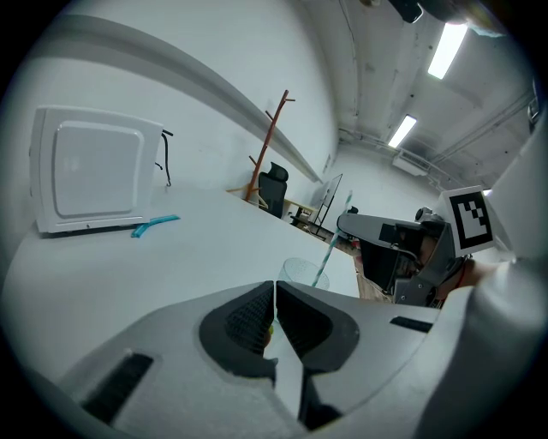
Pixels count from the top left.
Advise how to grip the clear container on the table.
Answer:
Gently by its sides, keeping it upright.
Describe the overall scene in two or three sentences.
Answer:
A wide-angle view looks past dark gripper fingers over a white tabletop holding a white box-like appliance, a light blue object and a clear cup. Another robotic arm with a black-and-white marker is on the right. A wooden coat stand, a black office chair and bright ceiling lights are visible in the background.
Between the cup @ (300, 270) and the spot at (369, 129), which is further from where the shot was taken?
Answer:
spot at (369, 129)
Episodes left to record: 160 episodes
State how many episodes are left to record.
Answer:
160 episodes
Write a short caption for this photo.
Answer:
Robot gripper above a white tabletop
